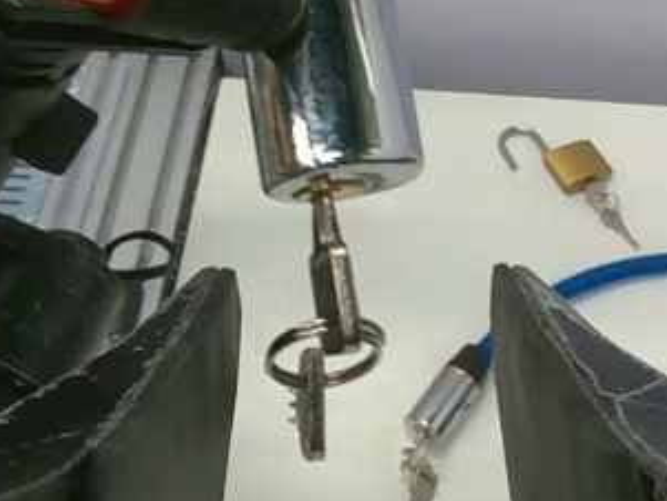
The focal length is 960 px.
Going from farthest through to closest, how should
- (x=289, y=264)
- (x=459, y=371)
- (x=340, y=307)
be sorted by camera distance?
(x=289, y=264) → (x=459, y=371) → (x=340, y=307)

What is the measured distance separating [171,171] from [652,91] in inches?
14.51

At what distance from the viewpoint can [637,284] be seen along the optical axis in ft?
1.947

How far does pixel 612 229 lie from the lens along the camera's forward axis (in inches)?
24.29

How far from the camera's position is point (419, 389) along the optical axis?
1.811 ft

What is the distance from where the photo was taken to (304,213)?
623mm

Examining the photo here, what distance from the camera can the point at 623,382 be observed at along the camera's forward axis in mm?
98

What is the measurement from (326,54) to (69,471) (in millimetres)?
77

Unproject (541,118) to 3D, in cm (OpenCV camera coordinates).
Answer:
(15.0, -9.5, 67.5)

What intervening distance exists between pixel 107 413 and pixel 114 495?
0.95 inches

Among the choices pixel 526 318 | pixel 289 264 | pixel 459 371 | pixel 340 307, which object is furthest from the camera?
pixel 289 264

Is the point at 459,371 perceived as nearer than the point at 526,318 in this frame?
No

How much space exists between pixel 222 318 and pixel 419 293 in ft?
1.557

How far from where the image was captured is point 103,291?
17.62 inches

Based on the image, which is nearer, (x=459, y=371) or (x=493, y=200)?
(x=459, y=371)

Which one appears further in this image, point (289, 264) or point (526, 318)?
point (289, 264)

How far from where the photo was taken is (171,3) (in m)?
0.118

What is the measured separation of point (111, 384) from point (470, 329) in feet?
1.604

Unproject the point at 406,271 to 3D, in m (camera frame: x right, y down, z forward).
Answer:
(0.046, 0.012, 0.599)

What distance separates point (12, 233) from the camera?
434mm

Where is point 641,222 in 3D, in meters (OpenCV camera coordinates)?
(0.203, -0.018, 0.621)

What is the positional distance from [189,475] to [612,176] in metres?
0.592

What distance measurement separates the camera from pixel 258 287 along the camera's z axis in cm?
59.2
